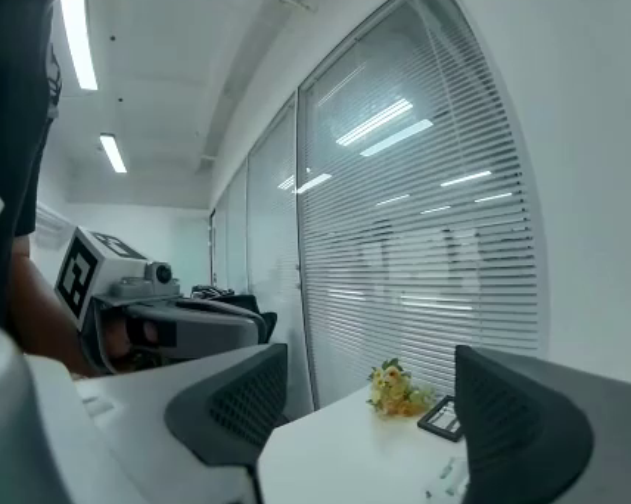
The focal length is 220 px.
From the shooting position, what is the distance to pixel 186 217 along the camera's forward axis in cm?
549.9

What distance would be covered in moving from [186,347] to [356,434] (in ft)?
1.929

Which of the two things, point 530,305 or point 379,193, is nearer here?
point 530,305

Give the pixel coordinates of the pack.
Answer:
[445, 485]

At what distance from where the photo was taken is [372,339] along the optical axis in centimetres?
89.8

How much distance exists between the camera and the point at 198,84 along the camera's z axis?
8.808 ft

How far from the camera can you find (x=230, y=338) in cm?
15.9

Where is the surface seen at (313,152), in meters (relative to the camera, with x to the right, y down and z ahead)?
(-0.028, -0.578, 1.244)

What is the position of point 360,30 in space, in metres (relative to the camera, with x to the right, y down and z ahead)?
(0.167, -1.135, 0.824)

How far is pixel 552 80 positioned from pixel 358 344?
117.7 centimetres

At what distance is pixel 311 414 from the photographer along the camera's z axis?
25.09 inches

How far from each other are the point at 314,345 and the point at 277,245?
0.773 metres

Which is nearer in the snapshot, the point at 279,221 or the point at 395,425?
the point at 395,425

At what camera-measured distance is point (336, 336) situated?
1124mm

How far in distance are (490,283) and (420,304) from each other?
0.248 metres

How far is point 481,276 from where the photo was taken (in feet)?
1.652

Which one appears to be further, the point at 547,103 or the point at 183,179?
the point at 183,179

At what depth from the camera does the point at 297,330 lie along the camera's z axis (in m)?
1.505
